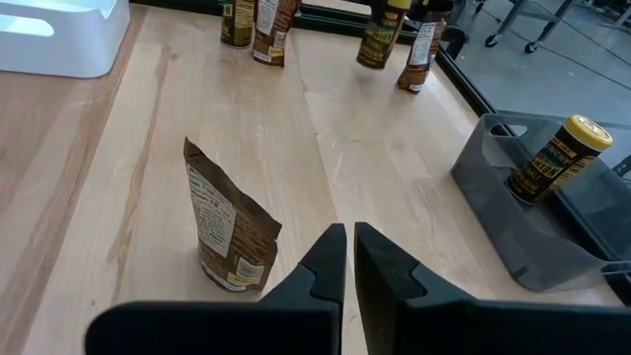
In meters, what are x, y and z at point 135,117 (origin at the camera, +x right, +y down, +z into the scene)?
(-0.202, -0.068, 0.353)

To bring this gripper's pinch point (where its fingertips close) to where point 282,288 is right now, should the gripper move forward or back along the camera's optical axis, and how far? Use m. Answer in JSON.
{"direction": "back", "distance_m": 0.047}

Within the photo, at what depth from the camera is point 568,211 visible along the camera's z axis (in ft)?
1.295

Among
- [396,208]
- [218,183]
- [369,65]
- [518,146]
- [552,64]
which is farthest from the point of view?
[552,64]

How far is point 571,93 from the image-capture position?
297.6cm

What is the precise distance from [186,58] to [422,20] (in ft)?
1.153

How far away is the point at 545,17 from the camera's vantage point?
3320 millimetres

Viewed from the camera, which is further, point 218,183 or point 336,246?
point 218,183

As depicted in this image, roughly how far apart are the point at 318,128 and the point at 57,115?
0.286m

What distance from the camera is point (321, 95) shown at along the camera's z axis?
1.546ft

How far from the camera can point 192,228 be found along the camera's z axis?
0.925ft

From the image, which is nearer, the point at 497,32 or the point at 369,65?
the point at 369,65

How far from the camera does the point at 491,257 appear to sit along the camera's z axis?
0.341 m

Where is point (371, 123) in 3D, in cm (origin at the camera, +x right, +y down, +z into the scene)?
(7.7, -7.8, 45.1)

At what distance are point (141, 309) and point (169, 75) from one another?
1.463 feet

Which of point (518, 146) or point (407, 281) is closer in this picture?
point (407, 281)

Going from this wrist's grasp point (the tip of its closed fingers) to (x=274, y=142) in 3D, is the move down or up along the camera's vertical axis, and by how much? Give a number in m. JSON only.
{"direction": "up", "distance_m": 0.062}

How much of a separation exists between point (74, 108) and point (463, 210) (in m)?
0.452

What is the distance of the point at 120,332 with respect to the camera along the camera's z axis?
36 mm

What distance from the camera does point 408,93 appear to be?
535mm

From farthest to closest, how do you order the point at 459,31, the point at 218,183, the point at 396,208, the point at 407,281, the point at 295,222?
the point at 459,31
the point at 396,208
the point at 295,222
the point at 218,183
the point at 407,281

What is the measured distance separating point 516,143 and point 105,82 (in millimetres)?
527

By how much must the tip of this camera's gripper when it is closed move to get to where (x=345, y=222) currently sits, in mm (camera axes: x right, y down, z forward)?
(19, 26, 218)

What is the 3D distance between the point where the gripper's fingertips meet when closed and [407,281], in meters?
0.045

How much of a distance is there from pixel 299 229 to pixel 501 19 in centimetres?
441.1

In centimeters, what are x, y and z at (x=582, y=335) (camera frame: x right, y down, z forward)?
(3.0, 1.8, 3.6)

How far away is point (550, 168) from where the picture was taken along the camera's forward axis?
1.227ft
